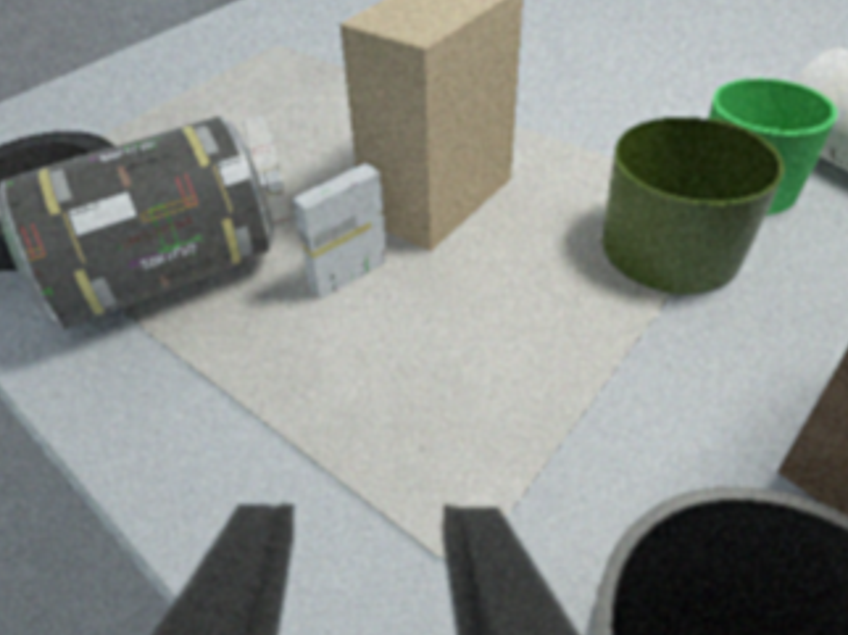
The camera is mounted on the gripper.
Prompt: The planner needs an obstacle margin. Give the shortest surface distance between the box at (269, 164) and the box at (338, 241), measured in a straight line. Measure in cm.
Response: 5.1 cm

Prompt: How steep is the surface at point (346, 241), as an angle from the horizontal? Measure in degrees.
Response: 90 deg

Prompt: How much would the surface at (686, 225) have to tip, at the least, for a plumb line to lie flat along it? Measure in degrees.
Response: 1 deg

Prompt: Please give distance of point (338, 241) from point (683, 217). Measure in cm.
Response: 15.1 cm

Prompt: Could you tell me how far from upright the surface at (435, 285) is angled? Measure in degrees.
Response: 90 deg

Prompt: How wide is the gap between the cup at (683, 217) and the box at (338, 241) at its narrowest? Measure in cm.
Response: 10.8 cm

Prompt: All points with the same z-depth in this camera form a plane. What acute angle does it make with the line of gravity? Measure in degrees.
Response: 47 deg

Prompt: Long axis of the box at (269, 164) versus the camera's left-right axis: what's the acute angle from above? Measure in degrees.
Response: 72 deg

